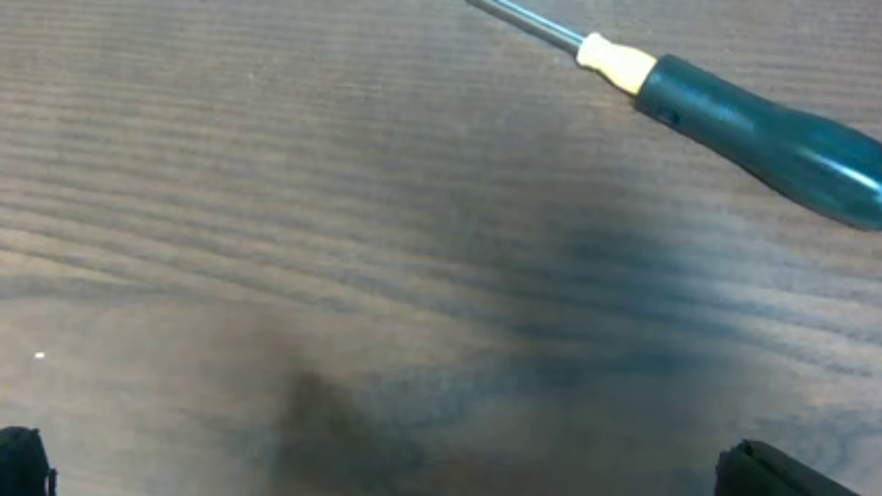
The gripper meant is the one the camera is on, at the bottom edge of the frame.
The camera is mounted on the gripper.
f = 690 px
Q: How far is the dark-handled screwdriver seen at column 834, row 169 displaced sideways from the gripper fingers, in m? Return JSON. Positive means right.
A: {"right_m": 0.117}
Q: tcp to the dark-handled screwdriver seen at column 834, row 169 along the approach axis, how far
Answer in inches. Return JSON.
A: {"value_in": 3.8}
